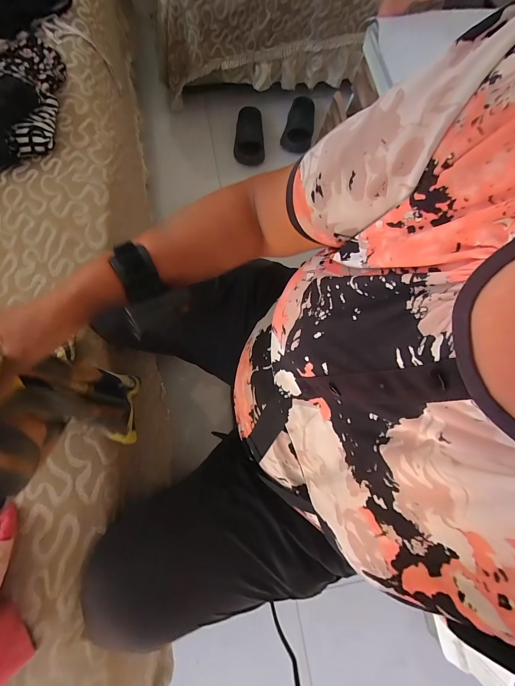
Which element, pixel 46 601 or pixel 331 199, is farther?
pixel 46 601

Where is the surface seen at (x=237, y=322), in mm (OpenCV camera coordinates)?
(-36, -37, 466)

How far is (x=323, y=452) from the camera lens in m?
0.30

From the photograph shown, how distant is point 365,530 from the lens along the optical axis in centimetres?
25.6

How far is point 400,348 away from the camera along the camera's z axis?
22.2cm

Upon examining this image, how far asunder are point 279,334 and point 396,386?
120 mm

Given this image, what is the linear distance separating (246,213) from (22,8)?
0.75 m

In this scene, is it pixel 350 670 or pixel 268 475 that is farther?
pixel 350 670

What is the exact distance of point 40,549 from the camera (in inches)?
15.48

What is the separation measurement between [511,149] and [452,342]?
10.5cm

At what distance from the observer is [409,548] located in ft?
0.79

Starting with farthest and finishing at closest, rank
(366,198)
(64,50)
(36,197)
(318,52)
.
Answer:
1. (318,52)
2. (64,50)
3. (36,197)
4. (366,198)

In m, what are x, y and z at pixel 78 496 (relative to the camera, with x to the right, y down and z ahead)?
(-0.254, 0.211, 0.418)

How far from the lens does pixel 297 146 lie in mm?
953

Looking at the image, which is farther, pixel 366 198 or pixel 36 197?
pixel 36 197

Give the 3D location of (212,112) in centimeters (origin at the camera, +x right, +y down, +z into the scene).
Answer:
(-15.8, -78.9, 89.9)

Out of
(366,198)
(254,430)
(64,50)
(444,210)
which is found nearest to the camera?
(444,210)

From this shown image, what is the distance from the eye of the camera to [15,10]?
0.48 m

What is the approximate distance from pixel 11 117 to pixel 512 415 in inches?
29.92

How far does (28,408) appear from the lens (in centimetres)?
27.7

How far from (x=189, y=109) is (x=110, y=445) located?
1028 mm

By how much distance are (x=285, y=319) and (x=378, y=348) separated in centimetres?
9.8

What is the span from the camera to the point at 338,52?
0.82 m
